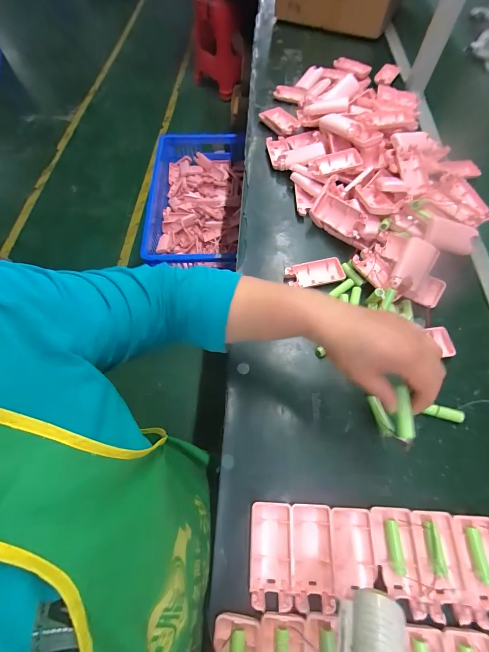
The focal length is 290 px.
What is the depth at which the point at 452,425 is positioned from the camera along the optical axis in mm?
392

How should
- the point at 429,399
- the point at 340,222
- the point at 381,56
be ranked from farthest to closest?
1. the point at 381,56
2. the point at 340,222
3. the point at 429,399

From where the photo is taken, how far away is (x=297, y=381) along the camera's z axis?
42.6 cm

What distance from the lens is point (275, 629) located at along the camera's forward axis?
299 mm

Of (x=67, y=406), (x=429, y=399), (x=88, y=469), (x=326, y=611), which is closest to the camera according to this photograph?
(x=88, y=469)

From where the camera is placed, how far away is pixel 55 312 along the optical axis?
0.236 m

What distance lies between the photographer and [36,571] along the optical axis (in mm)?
167

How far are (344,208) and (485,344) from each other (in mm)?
303

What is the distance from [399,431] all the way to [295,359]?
17.8 centimetres

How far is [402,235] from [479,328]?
0.603 ft

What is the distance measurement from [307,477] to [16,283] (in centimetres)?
36.8

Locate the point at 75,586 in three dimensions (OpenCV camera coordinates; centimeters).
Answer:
(-10.4, 16.1, 18.0)

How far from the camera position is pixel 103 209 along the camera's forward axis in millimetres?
1819

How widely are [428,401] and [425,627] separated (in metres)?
0.238

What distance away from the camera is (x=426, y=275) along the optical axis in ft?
1.492

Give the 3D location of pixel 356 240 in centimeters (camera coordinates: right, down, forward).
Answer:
(19.3, -14.6, 50.1)

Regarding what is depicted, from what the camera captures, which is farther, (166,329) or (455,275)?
(455,275)

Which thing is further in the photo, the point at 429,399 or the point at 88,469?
the point at 429,399

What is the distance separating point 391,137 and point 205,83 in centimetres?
222.4

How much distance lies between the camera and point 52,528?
0.175 meters

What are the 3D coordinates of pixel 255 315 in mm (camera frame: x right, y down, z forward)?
(13, -12, 324)

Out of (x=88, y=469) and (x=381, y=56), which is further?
(x=381, y=56)

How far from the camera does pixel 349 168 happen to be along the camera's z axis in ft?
1.784
